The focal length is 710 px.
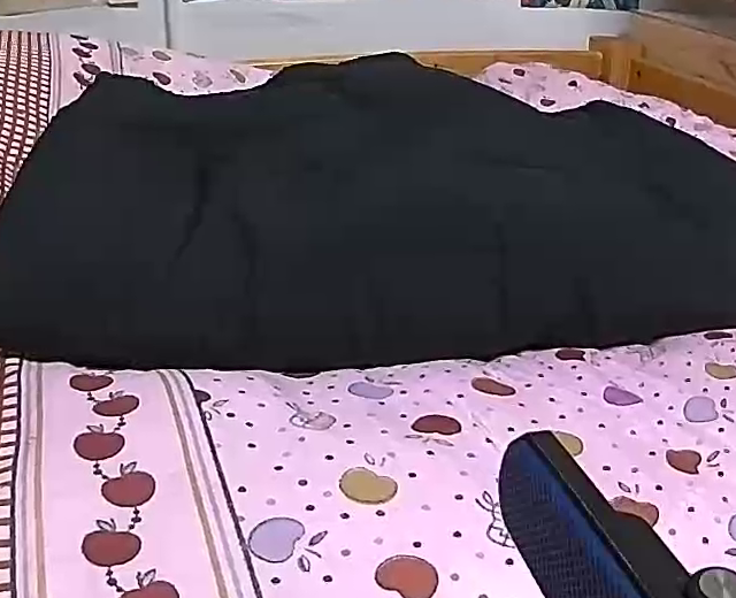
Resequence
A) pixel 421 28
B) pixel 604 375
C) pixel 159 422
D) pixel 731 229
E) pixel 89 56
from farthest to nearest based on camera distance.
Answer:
pixel 421 28, pixel 89 56, pixel 731 229, pixel 604 375, pixel 159 422

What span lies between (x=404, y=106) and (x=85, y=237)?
0.218 m

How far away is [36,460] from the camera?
0.233 meters

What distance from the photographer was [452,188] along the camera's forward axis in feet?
1.205

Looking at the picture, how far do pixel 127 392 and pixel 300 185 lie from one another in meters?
0.144

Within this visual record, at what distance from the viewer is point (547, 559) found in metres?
0.100

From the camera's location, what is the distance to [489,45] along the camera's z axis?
42.13 inches

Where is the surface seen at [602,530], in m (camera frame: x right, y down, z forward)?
(0.032, 0.031, 0.088)

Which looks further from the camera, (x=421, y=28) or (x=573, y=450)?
(x=421, y=28)

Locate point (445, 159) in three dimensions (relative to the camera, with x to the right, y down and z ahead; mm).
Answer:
(45, -76, 389)

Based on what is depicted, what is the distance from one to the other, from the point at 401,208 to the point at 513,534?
25.6 centimetres

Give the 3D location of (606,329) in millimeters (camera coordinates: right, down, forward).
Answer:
(130, 18, 369)

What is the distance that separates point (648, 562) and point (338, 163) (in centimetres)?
31.9

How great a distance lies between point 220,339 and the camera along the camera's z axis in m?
0.319

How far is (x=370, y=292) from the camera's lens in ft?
1.110

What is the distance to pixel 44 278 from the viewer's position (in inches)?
11.84

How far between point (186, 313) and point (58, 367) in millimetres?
64

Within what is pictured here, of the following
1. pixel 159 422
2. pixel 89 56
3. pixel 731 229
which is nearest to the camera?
pixel 159 422

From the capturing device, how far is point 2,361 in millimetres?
297

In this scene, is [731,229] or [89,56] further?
[89,56]

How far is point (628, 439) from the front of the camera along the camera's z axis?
0.932 ft

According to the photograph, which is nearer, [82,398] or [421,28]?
[82,398]

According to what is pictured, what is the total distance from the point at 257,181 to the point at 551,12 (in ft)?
2.940
